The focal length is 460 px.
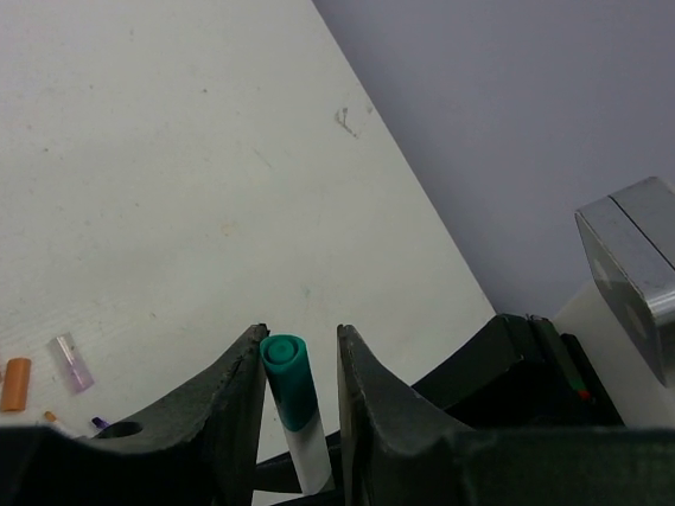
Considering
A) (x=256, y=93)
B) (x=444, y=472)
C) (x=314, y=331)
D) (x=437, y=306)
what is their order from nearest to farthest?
(x=444, y=472) < (x=314, y=331) < (x=256, y=93) < (x=437, y=306)

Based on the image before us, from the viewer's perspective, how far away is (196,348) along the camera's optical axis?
0.36 m

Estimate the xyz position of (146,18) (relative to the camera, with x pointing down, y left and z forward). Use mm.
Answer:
(-234, 190, 456)

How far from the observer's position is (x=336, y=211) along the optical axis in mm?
538

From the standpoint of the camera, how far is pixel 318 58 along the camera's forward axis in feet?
2.08

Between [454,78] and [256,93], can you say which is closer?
[256,93]

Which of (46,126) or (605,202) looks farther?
(46,126)

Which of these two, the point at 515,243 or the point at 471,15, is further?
the point at 515,243

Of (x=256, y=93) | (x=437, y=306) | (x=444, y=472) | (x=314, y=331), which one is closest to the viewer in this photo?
(x=444, y=472)

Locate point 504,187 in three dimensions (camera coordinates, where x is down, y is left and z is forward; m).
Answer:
(-0.094, -0.242, 0.671)

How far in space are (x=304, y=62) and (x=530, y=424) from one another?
56.4 centimetres

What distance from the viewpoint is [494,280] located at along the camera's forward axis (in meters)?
0.73

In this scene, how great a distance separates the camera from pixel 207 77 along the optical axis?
48.1cm

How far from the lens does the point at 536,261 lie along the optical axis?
68.2 centimetres

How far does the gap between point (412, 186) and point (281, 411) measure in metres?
0.57

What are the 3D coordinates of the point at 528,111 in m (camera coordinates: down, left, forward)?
(-0.189, -0.256, 0.619)

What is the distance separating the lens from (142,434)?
66mm

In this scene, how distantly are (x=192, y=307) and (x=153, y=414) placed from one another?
0.31 m

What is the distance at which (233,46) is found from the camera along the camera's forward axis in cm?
52.6

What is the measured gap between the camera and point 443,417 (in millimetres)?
78

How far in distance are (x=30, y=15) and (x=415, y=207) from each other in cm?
47.7

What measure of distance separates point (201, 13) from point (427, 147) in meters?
0.37

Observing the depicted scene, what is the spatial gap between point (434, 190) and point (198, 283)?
1.491 ft
